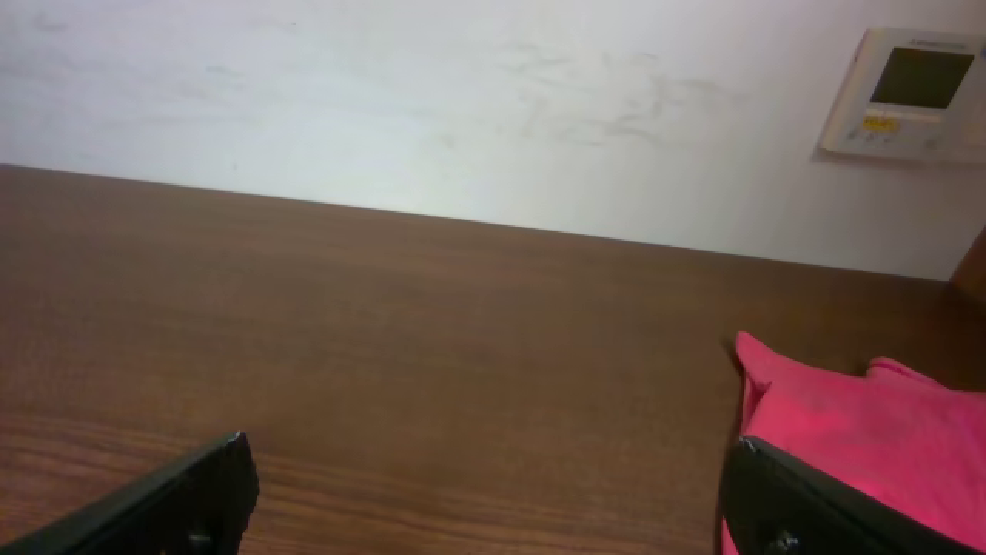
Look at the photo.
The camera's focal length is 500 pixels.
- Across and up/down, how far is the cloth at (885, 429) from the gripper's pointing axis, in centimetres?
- 28.4 cm right / 17.7 cm down.
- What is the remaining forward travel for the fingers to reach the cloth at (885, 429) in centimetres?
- 20.8 cm.
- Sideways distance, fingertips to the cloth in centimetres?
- 28.4 cm right.
